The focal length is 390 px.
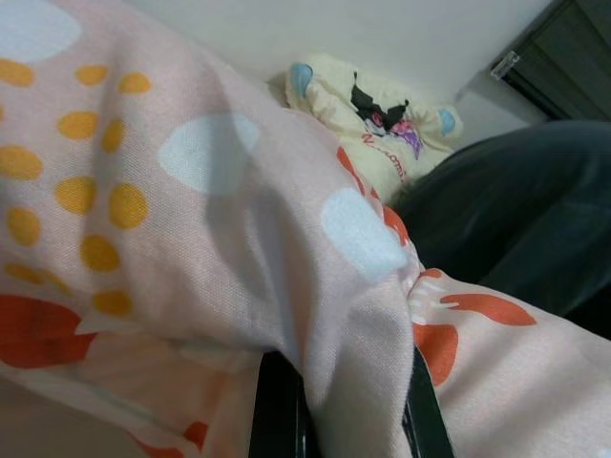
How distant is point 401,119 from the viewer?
1009mm

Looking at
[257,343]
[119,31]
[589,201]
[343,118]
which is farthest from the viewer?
[343,118]

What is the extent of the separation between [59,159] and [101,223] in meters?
0.017

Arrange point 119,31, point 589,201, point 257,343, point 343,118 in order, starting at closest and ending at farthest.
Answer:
point 257,343 < point 119,31 < point 589,201 < point 343,118

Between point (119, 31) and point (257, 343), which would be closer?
point (257, 343)

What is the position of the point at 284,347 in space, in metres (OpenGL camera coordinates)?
(-0.004, -0.021, -0.069)

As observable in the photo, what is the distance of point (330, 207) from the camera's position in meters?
0.068

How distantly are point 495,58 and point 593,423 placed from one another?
1.201 meters

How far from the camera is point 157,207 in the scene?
0.072 m

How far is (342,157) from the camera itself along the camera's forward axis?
10.5 centimetres

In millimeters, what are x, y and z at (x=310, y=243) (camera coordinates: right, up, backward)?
(0, -3, -64)

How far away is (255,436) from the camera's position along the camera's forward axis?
2.51 inches

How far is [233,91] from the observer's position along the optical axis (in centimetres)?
8.2

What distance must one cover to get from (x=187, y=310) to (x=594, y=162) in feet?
2.026

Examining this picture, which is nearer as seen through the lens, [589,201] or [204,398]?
[204,398]

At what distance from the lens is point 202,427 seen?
10.5 cm

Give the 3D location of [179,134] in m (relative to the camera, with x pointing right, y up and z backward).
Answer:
(-0.026, 0.019, -0.076)

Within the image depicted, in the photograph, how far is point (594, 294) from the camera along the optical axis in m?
0.497

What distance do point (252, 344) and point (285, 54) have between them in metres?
0.956

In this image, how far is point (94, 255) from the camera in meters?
0.077

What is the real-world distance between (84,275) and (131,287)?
0.011 metres

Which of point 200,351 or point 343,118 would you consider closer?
point 200,351
